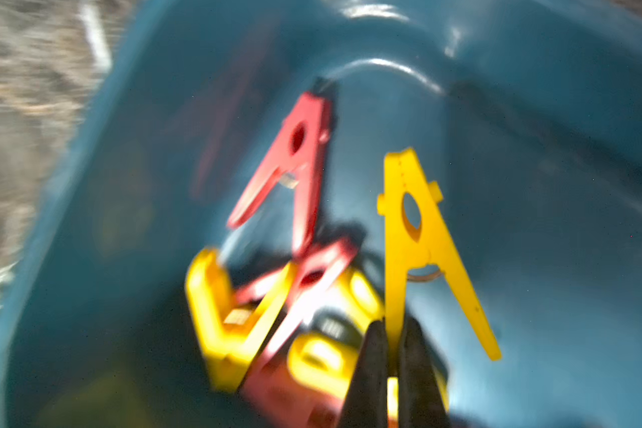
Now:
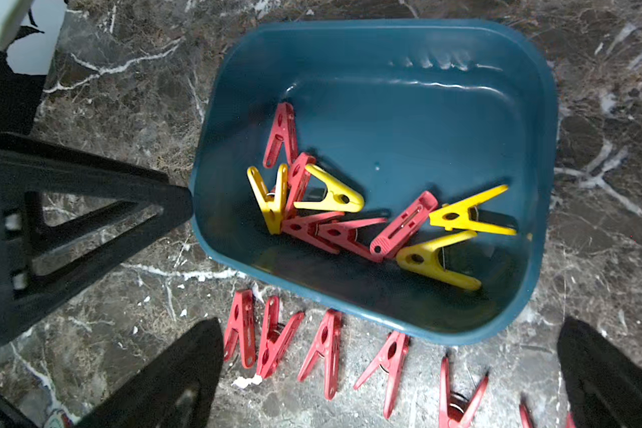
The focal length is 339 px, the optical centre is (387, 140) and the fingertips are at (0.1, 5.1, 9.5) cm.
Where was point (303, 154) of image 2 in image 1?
[333, 240]
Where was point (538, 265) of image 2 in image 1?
out of view
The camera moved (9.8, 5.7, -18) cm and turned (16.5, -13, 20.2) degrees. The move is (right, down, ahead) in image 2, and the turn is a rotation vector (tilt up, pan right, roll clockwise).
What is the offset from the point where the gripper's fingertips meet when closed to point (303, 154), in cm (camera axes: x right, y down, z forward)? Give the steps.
Same point in image 1: (333, 240)
Lens distortion: small
With the camera's turn undone = (333, 240) rotated by (-16.5, 13, -20.2) degrees = (470, 359)
Parallax in y = 359 − 154 = 205 px
Pixels from centre = 359 − 140 = 219 px
Depth = (focal length × move down − pixels from centre × move ahead) / parallax = (339 × 5.7 − 219 × (-18)) / 205 = (1932.3 − (-3942)) / 205 = 5874.3 / 205 = 28.7 cm
Right of the camera = (x − centre x) × depth / focal length = (303 − 387) × 28.7 / 339 = -7.1 cm
Down from the camera = (y − centre y) × depth / focal length = (154 − 140) × 28.7 / 339 = 1.2 cm
From the fingertips = (right, down, depth) − fingertips = (-7.1, 1.2, 28.7) − (0.1, 5.1, 9.5) = (-7.2, -3.9, 19.2) cm
If I closed now, would that point be between the fingertips? no
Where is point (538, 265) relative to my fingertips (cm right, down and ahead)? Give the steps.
Same point in image 1: out of view, so can't triangulate
Depth by eye ≈ 16.0 cm
Right of the camera ≈ 7.2 cm
Down from the camera ≈ 5.5 cm
From the fingertips = (right, down, depth) − fingertips = (7.2, 5.5, 16.0) − (0.1, 5.1, 9.5) = (7.1, 0.4, 6.5) cm
If I closed now, would that point be between the fingertips? no
